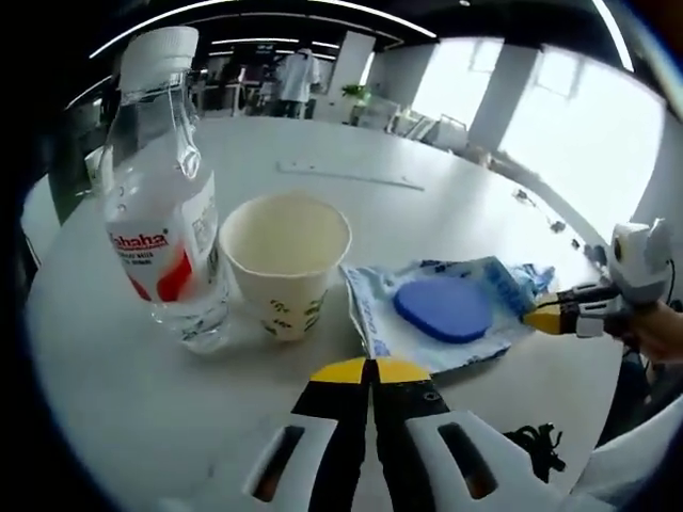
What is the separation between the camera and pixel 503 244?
38.1 cm

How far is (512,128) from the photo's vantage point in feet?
6.349

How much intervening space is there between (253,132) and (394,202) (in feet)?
1.515

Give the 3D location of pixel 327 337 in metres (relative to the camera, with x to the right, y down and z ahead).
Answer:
(-0.027, 0.055, 0.161)

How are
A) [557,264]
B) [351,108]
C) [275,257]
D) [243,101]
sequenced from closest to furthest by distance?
[275,257]
[557,264]
[243,101]
[351,108]

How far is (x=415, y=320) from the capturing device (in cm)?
17.6

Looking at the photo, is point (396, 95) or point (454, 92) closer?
point (454, 92)

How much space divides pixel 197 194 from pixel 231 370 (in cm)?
11.4

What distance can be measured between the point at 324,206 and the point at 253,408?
13.6cm

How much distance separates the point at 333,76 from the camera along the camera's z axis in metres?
3.923

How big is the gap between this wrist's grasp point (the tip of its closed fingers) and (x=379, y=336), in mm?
28

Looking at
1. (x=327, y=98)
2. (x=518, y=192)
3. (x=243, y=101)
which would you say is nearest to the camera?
(x=518, y=192)

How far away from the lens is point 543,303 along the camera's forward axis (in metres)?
0.187

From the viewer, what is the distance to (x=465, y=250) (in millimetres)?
314

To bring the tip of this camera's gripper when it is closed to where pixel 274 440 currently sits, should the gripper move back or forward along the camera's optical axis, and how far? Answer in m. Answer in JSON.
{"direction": "back", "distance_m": 0.078}

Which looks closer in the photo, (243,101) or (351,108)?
(243,101)

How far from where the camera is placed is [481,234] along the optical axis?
14.94 inches

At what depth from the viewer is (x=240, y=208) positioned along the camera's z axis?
114mm

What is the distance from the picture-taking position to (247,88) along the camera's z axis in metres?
1.954

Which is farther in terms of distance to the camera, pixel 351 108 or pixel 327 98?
pixel 351 108

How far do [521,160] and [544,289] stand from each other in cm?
257.5

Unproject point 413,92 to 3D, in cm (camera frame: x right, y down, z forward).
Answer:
(101.1, -347.4, 355.6)

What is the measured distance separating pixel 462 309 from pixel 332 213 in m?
0.147

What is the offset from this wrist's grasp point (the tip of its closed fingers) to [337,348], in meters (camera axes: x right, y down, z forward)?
(-0.016, 0.012, 0.033)

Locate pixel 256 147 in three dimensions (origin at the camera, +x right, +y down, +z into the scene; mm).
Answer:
(-236, -255, 412)

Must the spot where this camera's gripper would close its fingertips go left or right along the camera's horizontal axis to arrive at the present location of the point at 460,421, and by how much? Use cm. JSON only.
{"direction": "right", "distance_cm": 3.2}

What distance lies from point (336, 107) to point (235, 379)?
3250 mm
